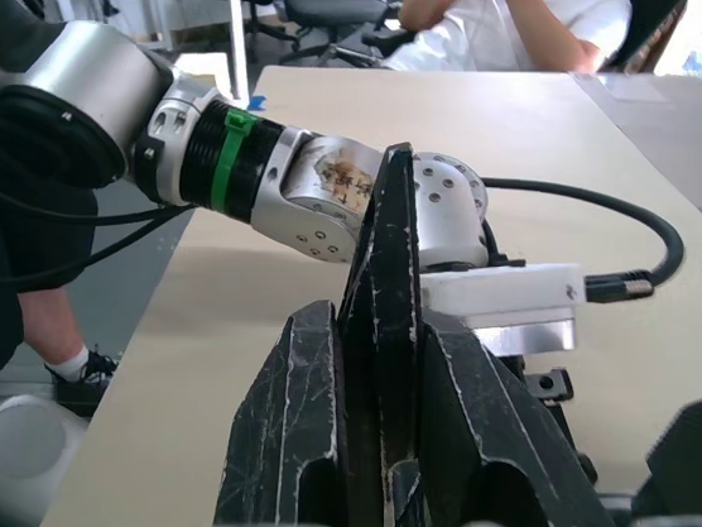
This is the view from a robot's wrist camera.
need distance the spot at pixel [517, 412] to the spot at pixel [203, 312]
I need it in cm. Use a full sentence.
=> distance from the spot at pixel [517, 412] to the spot at pixel [203, 312] is roughly 24.7 centimeters
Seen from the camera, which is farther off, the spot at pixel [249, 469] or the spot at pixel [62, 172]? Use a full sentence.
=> Between the spot at pixel [249, 469] and the spot at pixel [62, 172], the greater distance from the camera belongs to the spot at pixel [62, 172].
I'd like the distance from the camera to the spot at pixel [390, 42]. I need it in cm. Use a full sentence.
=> The spot at pixel [390, 42] is at a depth of 132.8 centimeters.
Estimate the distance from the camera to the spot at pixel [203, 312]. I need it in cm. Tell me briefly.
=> The spot at pixel [203, 312] sits 28.7 centimeters from the camera.
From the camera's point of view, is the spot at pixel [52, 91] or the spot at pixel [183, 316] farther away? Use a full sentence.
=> From the camera's viewpoint, the farther of the spot at pixel [183, 316] and the spot at pixel [52, 91] is the spot at pixel [183, 316].
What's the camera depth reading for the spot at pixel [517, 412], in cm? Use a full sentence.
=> From where the picture was taken, the spot at pixel [517, 412] is about 6.4 centimeters away.
